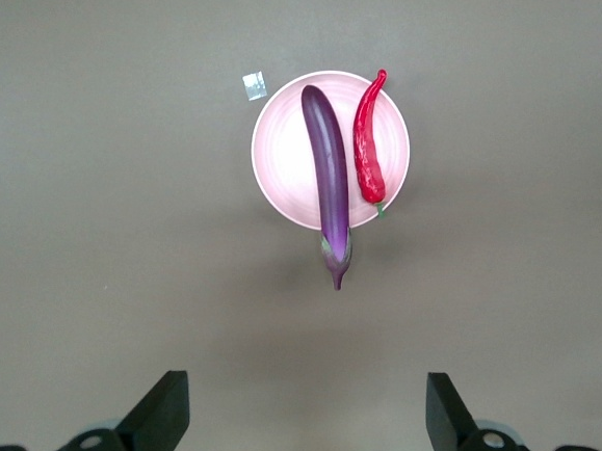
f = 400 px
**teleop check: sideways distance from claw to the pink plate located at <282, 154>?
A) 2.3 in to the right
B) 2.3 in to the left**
B)

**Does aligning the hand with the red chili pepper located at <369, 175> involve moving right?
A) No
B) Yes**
B)

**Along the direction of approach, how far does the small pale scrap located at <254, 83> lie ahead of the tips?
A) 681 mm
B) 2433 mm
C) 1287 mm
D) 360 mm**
D)

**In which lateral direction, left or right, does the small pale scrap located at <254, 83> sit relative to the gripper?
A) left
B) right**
A)

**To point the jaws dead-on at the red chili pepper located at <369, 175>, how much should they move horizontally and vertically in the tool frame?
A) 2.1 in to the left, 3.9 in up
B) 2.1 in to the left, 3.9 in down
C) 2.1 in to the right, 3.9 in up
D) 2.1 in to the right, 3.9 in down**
C)

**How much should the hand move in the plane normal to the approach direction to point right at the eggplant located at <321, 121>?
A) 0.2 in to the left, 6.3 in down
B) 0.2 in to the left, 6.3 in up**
B)

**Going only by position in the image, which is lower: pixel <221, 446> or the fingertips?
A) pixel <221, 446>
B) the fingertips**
A)

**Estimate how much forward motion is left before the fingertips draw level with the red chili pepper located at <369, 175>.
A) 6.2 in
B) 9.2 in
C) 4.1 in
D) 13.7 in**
D)

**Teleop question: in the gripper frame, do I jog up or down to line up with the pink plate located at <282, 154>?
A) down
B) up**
B)

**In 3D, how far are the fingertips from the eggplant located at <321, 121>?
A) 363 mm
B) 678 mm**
A)

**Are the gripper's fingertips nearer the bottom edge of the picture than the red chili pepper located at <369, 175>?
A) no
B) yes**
B)

